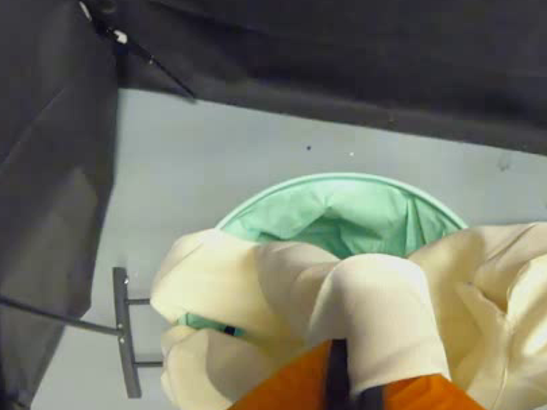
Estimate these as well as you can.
* **the point at (400, 162) z-depth:** 105.4 cm
* **direct distance the point at (419, 47)–the point at (192, 200):** 64.2 cm
* **lens-to-point at (513, 216) distance:** 101.1 cm
* **distance from the point at (400, 162) to the point at (513, 216):** 35.2 cm
* **true distance the point at (318, 379) to the point at (381, 69):** 85.3 cm
